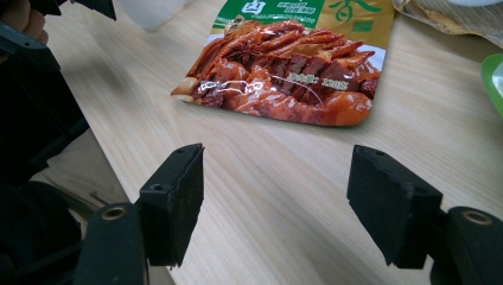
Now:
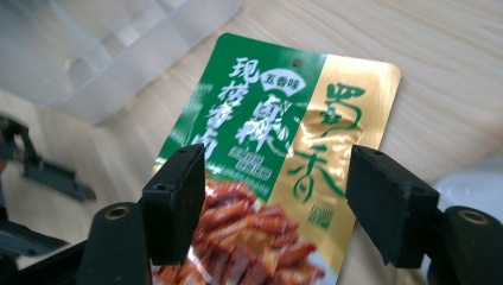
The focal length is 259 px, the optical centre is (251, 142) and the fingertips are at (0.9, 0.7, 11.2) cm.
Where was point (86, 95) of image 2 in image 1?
out of view
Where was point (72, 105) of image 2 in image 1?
out of view
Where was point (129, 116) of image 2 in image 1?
[181, 20]
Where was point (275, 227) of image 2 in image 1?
[325, 39]
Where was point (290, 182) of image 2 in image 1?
[332, 12]
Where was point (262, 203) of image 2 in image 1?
[311, 28]
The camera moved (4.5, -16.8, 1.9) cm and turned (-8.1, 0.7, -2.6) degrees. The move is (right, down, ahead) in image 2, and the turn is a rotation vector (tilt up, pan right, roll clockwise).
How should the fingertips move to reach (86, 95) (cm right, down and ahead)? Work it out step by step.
Match in image 1: out of view, so can't triangulate
Estimated depth ≈ 23.1 cm
Right of the camera ≈ -14.9 cm
Down from the camera ≈ -4.2 cm
Offset = (right, down, depth) - fingertips = (-14.9, -4.2, 23.1) - (0.9, 0.7, 11.2) = (-15.8, -4.9, 11.9) cm
Between the fingers? no
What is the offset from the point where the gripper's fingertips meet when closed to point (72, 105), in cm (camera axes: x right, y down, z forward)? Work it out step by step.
Match in image 1: out of view, so can't triangulate
Estimated depth ≈ 23.1 cm
Right of the camera ≈ -16.1 cm
Down from the camera ≈ -3.4 cm
Offset = (right, down, depth) - fingertips = (-16.1, -3.4, 23.1) - (0.9, 0.7, 11.2) = (-17.0, -4.1, 11.9) cm
Between the fingers? no
